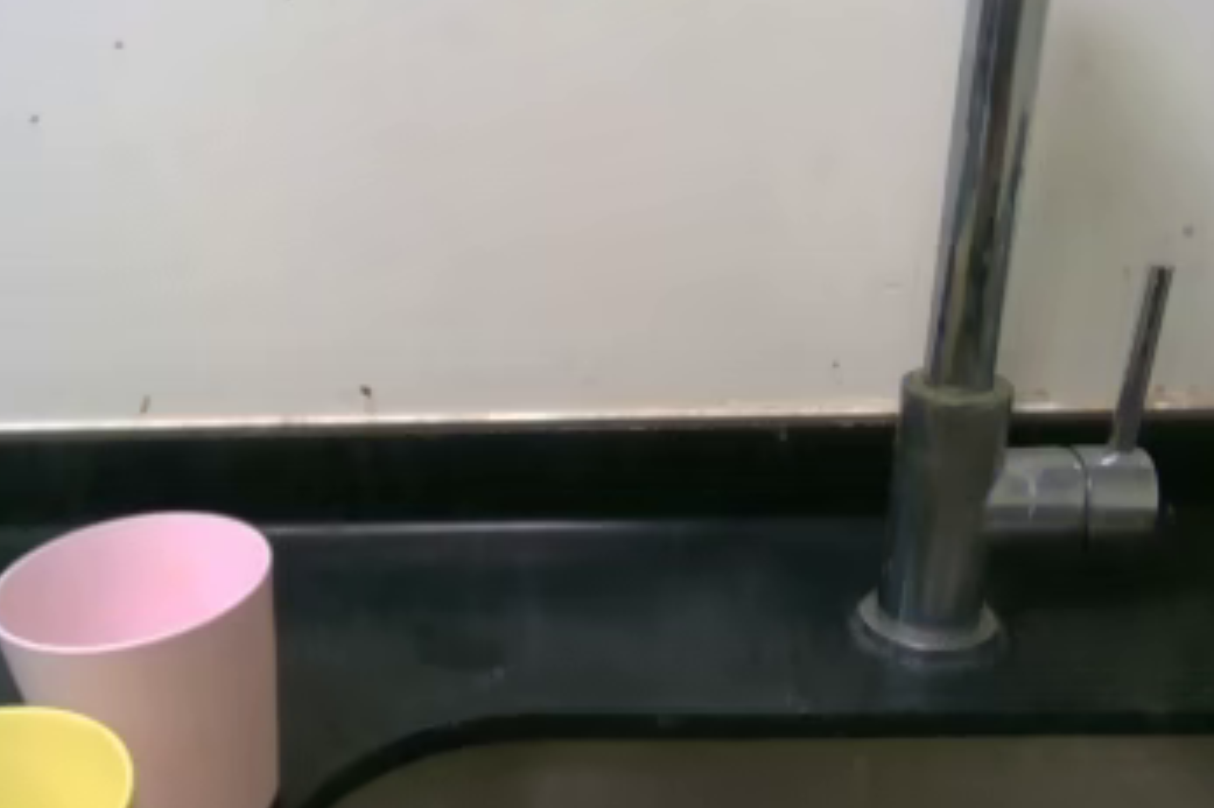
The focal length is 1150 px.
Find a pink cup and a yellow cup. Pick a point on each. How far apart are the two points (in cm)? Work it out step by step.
Pink cup: pixel (169, 592), depth ≈ 33.9 cm
Yellow cup: pixel (5, 774), depth ≈ 26.4 cm
Difference across the image ≈ 4.0 cm
Depth difference = 33.9 − 26.4 = 7.5 cm
Total distance = √(difference across the image² + depth difference²) = √(4.0² + 7.5²) = 8.5 cm
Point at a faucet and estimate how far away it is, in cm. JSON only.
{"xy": [1072, 491], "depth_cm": 37.8}
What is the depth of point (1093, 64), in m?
0.433
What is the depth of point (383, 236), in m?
0.463
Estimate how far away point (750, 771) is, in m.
0.377
